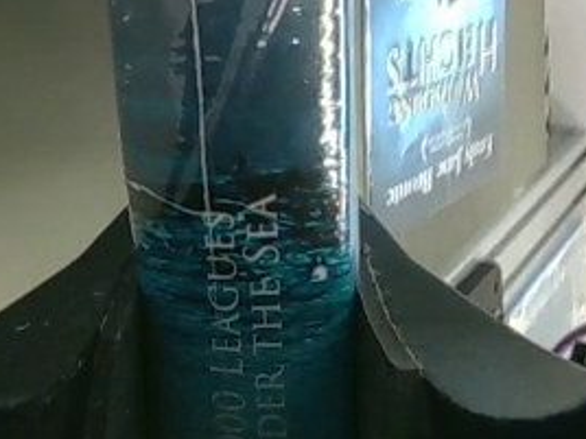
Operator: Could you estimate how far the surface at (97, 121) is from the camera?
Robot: About 24.7 centimeters
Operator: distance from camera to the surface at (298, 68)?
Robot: About 8.3 centimeters
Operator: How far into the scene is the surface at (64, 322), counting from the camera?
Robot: About 8.9 centimeters
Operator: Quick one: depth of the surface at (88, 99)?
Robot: About 24.3 centimeters
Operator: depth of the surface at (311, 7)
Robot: About 8.1 centimeters
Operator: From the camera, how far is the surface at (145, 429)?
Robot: About 9.9 centimeters
